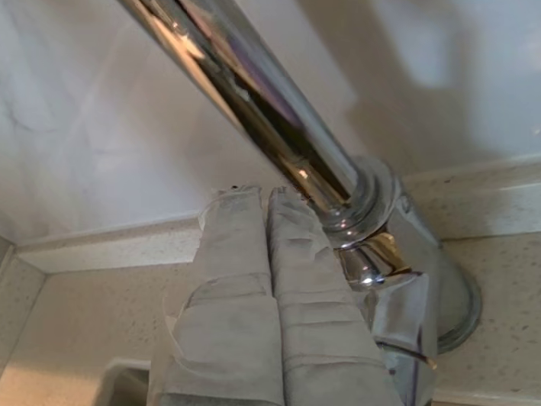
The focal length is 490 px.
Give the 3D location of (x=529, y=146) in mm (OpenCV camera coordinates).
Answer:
(115, -25, 233)

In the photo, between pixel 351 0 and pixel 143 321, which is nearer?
pixel 351 0

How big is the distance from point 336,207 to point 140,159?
161 millimetres

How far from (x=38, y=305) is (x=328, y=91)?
0.397 m

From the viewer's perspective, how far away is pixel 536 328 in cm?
24.1

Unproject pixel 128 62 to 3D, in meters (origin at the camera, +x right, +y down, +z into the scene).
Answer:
(-0.069, -0.068, 0.234)

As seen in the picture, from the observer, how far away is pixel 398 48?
20.4 centimetres

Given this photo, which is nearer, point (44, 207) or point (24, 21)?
point (24, 21)

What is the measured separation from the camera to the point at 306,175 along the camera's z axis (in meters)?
0.172

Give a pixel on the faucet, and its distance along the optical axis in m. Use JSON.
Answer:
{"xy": [258, 101], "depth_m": 0.144}

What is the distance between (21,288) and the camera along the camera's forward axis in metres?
0.478

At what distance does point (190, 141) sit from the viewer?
278 mm

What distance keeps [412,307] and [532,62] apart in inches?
4.08

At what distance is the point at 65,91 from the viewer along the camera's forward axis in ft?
0.854

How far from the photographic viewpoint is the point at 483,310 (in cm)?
25.8

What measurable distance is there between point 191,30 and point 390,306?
0.136 metres

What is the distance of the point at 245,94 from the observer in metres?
0.141

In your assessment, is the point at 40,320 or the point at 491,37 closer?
the point at 491,37
